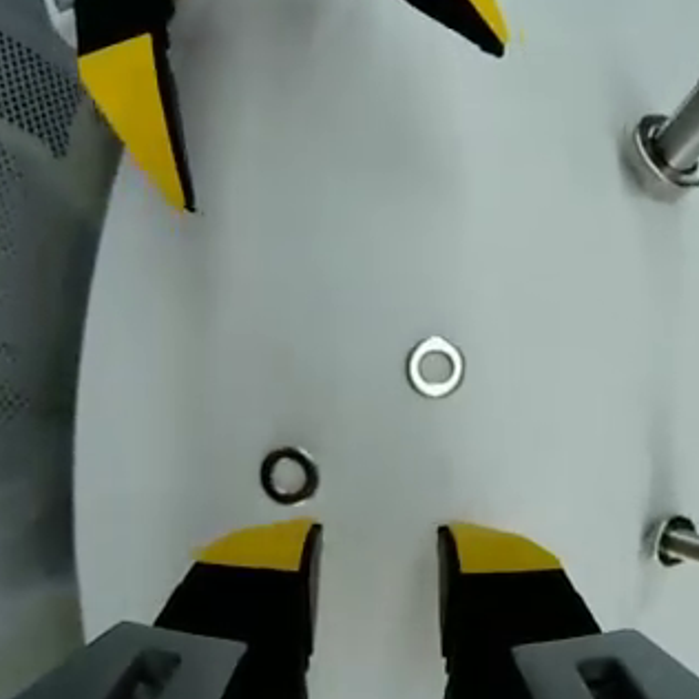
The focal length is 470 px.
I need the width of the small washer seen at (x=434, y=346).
1.8 cm.
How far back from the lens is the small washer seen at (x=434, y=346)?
15.2 cm.
